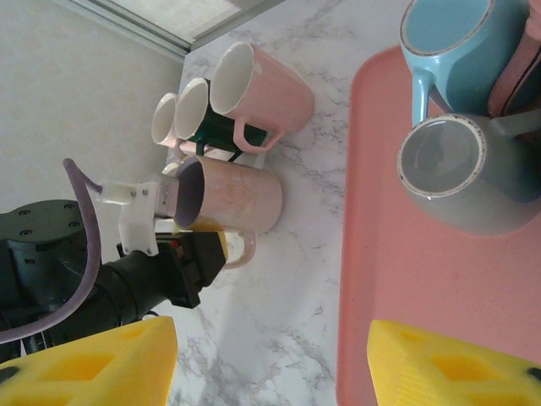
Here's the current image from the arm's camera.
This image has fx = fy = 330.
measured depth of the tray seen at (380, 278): 32.3 cm
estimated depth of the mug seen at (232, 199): 37.0 cm
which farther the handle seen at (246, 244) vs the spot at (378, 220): the handle seen at (246, 244)
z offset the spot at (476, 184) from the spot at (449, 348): 11.5 cm
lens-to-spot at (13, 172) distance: 58.7 cm
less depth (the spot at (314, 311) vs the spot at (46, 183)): the spot at (314, 311)
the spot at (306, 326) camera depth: 38.2 cm
